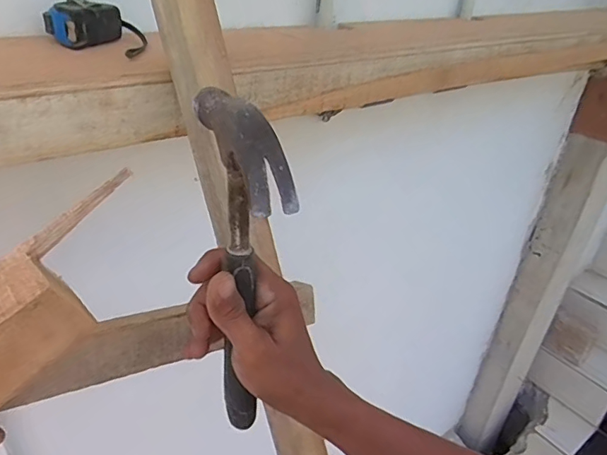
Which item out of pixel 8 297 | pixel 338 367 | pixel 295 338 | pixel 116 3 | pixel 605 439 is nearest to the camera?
pixel 8 297

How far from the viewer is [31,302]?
0.253 m

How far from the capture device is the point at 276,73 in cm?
54.8

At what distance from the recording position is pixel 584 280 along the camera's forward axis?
8.340ft

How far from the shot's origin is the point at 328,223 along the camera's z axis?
2.455 m

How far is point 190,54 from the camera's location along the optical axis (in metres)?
0.420

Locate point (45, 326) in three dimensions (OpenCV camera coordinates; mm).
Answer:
(-145, 55, 269)

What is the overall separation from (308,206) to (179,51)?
6.572 feet

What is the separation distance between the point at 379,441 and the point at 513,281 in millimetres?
1861

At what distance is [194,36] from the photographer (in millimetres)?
419

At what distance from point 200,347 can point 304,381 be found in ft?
0.263

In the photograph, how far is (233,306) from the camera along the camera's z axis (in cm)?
30.3

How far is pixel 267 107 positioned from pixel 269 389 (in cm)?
34.6

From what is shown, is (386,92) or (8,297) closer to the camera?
(8,297)

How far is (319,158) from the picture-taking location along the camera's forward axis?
223.6 cm

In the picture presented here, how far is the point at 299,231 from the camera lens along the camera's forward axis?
252.7 centimetres

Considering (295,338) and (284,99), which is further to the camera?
(284,99)

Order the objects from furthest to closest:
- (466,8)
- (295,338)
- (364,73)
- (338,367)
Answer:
(338,367) → (466,8) → (364,73) → (295,338)

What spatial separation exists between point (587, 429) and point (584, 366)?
27.7 cm

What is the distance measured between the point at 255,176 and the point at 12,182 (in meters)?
0.511

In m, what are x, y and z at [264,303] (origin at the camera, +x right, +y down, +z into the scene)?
(-0.026, 0.051, 0.324)

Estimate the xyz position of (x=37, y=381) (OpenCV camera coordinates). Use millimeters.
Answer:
(-179, 104, 323)

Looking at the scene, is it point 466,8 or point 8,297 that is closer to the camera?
point 8,297
